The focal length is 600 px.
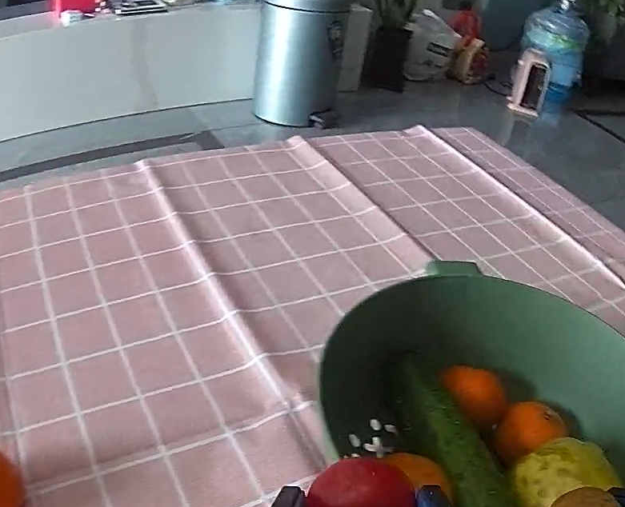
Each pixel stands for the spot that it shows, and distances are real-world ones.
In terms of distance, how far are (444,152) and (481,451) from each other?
0.476 metres

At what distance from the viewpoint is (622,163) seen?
1.957 m

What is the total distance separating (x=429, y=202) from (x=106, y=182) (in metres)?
0.311

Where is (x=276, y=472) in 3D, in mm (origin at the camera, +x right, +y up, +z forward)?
(-20, -115, 302)

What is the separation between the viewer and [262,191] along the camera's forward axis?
1.822 ft

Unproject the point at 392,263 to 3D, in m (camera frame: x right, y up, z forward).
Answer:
(0.064, -0.008, 0.483)

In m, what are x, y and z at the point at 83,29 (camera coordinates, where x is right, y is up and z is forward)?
(-0.630, 0.636, 1.486)

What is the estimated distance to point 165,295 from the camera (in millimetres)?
419

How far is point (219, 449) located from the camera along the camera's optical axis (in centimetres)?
31.2

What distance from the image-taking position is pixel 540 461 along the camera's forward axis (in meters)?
0.261

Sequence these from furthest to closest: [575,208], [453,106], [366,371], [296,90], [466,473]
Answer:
[453,106] > [296,90] > [575,208] > [366,371] > [466,473]

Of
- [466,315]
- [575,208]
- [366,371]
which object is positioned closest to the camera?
[366,371]

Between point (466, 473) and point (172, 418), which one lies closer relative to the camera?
point (466, 473)

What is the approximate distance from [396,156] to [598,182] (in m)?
1.371

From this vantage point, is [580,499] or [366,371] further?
[366,371]

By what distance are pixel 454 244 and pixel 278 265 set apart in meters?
0.163

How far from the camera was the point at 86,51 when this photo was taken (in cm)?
152.9

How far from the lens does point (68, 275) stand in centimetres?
42.7

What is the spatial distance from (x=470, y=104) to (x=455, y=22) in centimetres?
44.0

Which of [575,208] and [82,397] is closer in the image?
[82,397]

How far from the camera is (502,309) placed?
341 millimetres

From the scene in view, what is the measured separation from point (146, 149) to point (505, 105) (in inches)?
55.07

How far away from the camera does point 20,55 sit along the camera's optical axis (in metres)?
1.427
